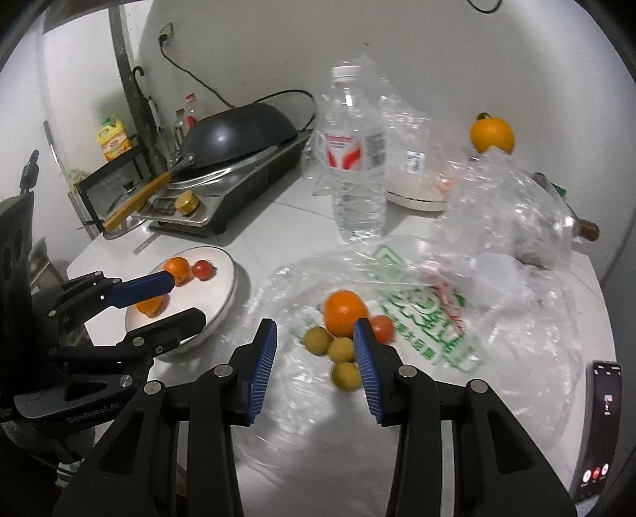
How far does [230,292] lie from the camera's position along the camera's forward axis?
25.8 centimetres

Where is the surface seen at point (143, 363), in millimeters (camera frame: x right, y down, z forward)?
(-87, 53, 94)

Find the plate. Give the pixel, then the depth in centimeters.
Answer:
(223,278), 30.7 centimeters

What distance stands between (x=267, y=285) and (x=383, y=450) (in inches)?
7.02

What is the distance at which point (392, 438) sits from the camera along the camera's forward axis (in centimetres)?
14.8

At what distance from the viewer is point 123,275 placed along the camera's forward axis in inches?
15.38

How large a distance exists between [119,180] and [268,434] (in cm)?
133.6

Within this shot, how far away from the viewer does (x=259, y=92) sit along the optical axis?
1.945 ft

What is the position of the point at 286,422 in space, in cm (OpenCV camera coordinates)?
(-2.4, 13.7, 17.2)

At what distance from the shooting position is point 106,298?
126 millimetres

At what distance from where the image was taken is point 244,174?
39.5cm

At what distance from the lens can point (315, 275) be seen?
250 millimetres

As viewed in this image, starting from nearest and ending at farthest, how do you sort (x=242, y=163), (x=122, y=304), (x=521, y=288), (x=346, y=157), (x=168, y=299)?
(x=122, y=304) → (x=521, y=288) → (x=346, y=157) → (x=168, y=299) → (x=242, y=163)

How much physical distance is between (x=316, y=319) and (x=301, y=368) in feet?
0.186

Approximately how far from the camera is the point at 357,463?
0.137 meters

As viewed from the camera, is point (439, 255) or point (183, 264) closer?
point (439, 255)

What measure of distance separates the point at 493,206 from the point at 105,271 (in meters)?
0.711

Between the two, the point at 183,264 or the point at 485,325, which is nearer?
the point at 485,325
